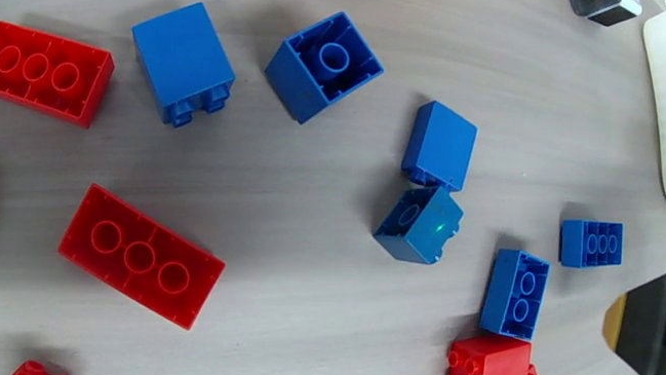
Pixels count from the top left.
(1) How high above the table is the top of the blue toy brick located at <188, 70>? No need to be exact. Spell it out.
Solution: three centimetres
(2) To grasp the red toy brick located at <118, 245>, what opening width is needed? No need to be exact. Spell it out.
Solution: three centimetres
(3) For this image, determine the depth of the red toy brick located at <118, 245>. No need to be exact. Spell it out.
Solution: sixteen centimetres
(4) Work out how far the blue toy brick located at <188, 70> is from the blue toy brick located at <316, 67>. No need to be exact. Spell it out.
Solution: five centimetres
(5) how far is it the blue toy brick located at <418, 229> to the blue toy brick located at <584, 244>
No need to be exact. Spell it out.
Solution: sixteen centimetres
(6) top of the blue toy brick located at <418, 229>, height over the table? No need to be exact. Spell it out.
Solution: three centimetres
